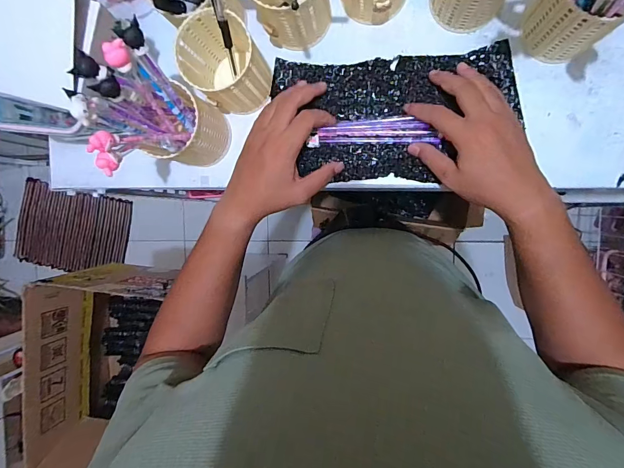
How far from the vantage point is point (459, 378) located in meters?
0.266

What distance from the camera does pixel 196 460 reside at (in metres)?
0.242

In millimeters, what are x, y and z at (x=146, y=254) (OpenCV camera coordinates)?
(-777, 98, 1683)

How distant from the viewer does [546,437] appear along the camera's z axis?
22.9cm

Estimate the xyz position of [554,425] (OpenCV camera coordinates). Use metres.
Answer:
(0.160, 0.126, 0.237)

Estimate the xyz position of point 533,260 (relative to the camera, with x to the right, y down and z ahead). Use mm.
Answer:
(240, 29, 388)

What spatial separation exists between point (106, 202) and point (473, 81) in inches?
66.02

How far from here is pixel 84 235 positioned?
1681 millimetres

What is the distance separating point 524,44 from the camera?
1.368 ft

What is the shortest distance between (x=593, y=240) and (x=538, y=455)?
58.85 inches

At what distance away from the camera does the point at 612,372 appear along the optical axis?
0.365 metres

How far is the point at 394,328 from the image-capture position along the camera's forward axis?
0.311 m

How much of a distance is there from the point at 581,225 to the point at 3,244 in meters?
2.469

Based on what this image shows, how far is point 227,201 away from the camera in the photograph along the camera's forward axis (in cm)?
43.7

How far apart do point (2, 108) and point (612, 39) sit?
27.68 inches

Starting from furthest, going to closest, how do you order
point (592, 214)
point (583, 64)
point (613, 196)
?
point (592, 214) > point (613, 196) > point (583, 64)

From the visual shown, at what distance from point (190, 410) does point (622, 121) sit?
538 millimetres

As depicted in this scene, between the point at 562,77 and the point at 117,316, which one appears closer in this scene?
the point at 562,77

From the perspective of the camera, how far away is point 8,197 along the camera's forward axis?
1.638 meters

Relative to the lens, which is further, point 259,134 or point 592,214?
point 592,214

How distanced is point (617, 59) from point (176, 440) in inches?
23.01

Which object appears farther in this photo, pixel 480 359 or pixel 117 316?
pixel 117 316

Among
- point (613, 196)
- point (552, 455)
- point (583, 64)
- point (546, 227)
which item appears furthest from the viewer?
point (613, 196)
